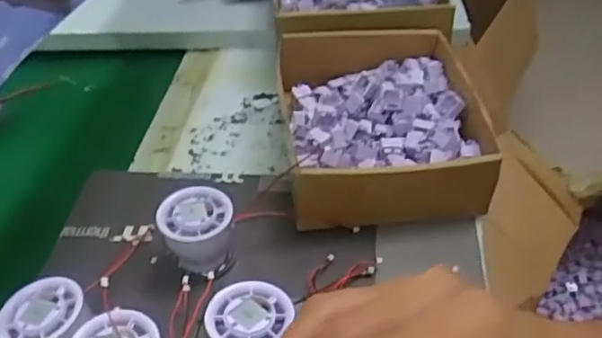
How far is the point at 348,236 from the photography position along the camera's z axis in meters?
0.53

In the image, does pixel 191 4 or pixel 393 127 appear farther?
pixel 191 4

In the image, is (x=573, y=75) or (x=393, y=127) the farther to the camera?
(x=573, y=75)

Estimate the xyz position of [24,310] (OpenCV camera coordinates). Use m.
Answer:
(-0.187, 0.096, 0.410)

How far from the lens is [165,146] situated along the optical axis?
642mm

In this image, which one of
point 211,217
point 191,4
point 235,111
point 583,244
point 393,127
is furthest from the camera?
point 583,244

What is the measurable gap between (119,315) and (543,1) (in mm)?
1600

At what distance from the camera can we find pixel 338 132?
1.900 feet

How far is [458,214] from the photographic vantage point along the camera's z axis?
1.756 ft

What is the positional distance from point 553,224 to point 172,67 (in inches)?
24.60

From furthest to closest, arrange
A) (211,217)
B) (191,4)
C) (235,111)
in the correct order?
(191,4)
(235,111)
(211,217)

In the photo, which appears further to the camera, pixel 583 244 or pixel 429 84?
pixel 583 244

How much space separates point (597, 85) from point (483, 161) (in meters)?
1.50

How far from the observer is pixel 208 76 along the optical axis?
29.49 inches

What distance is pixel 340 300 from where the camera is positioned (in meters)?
0.24

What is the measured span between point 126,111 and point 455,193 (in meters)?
0.41

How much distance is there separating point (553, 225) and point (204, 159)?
0.61 meters

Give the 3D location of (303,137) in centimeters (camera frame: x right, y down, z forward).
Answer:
(0.2, -3.0, 57.4)

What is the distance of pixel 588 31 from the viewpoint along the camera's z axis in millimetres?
1733

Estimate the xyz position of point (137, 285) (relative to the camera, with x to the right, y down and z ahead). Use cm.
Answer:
(-13.1, 9.3, 48.4)

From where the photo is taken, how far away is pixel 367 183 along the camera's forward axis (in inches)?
19.30

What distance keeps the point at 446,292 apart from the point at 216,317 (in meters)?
0.21

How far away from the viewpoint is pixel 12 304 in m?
0.41
